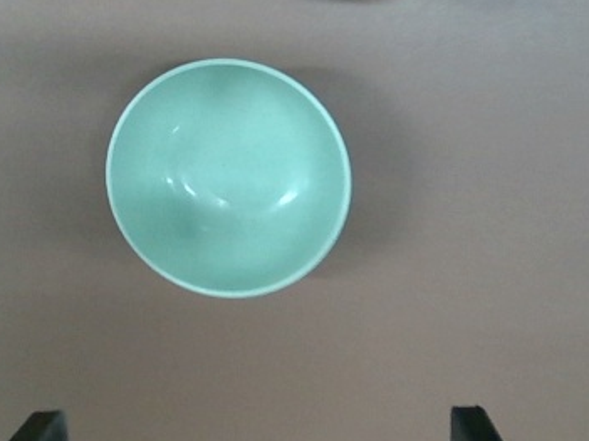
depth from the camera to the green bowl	40.7 centimetres
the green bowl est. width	13.9 centimetres
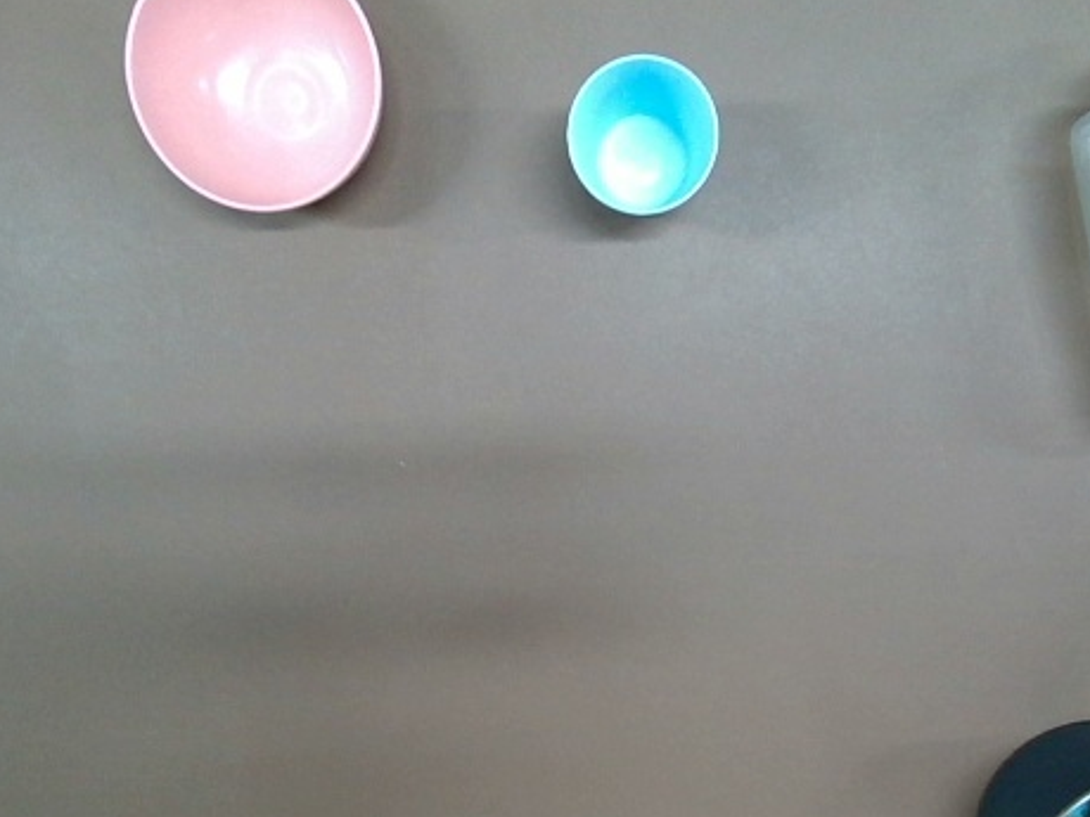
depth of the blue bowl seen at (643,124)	53.2 centimetres
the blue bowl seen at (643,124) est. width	8.1 centimetres
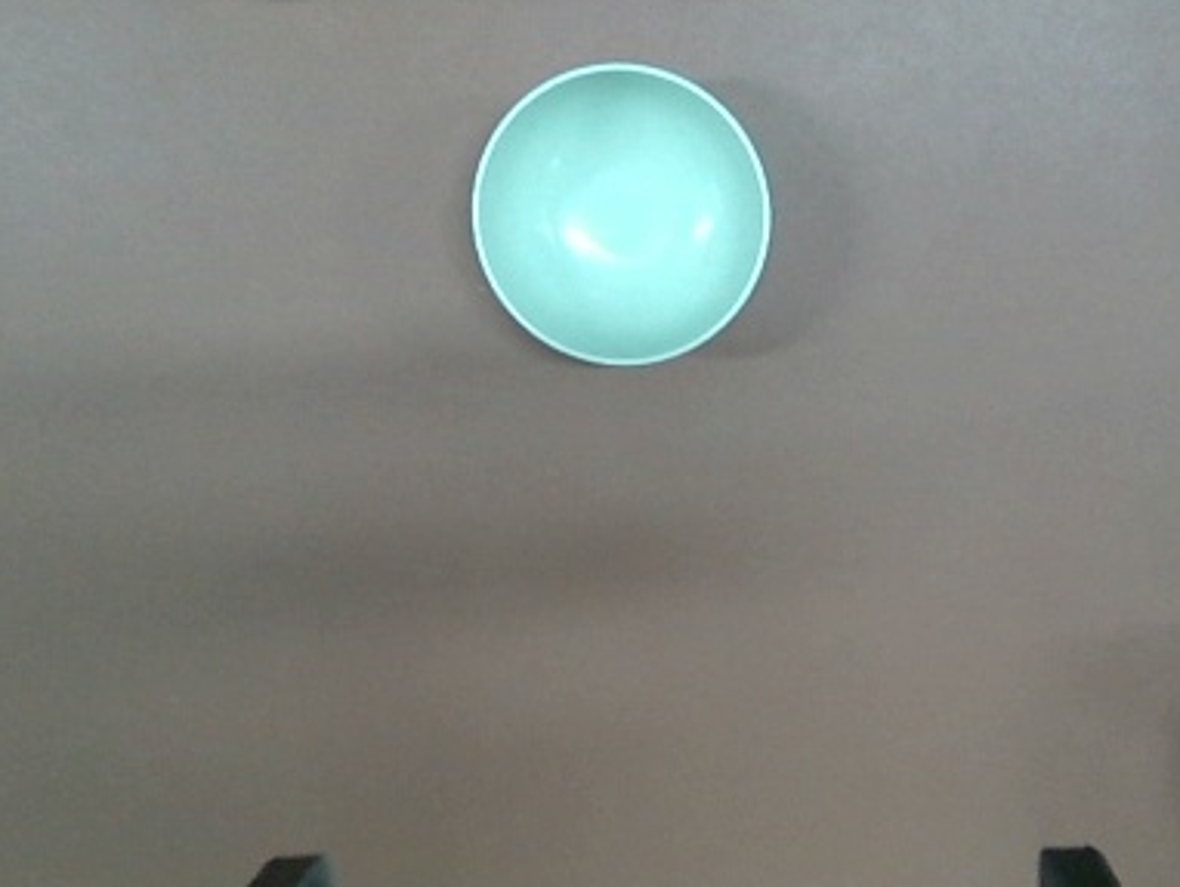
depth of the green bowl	58.6 centimetres
